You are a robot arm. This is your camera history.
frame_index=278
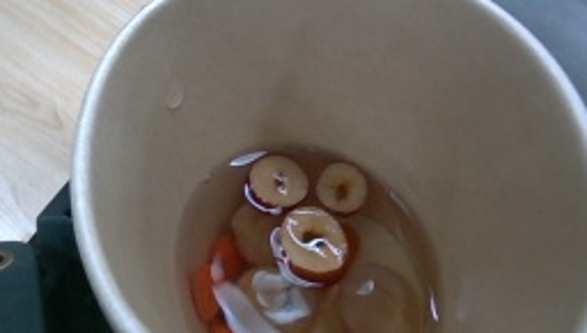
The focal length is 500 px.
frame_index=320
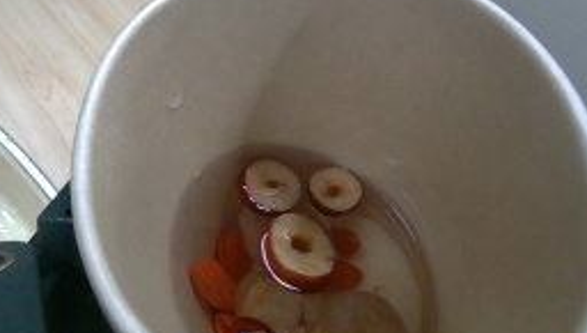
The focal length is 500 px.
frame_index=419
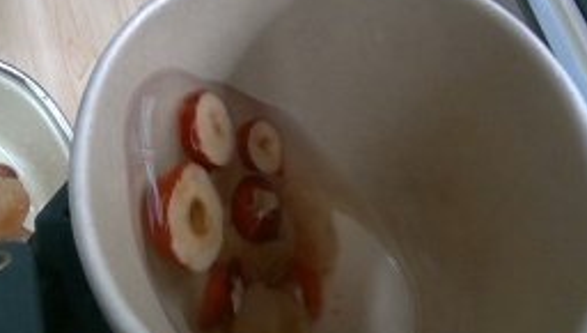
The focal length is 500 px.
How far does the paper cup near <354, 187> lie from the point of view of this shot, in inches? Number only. 5.3
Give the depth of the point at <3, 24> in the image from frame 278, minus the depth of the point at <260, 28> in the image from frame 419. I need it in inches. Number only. 10.4
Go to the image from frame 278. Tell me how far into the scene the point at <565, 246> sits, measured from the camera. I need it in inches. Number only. 3.0
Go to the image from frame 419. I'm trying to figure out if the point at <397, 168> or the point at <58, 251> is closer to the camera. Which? point at <58, 251>
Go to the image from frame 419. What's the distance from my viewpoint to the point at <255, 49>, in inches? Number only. 4.0
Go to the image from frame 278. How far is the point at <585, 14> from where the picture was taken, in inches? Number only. 73.3
